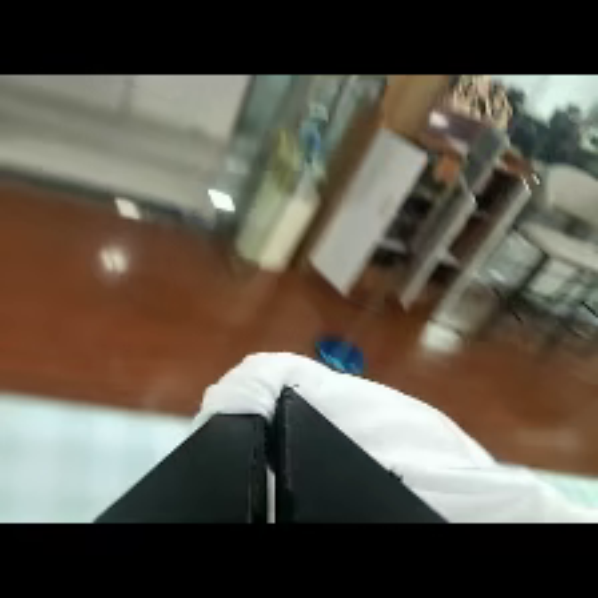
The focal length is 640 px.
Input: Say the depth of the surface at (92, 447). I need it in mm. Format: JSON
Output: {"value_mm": 752}
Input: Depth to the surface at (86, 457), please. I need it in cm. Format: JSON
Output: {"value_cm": 73.6}
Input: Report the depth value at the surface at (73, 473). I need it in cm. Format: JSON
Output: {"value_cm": 70.9}
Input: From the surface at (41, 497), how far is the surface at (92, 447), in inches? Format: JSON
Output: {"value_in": 3.8}
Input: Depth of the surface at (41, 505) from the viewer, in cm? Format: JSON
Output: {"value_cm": 66.0}
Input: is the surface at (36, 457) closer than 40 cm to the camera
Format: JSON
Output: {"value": false}
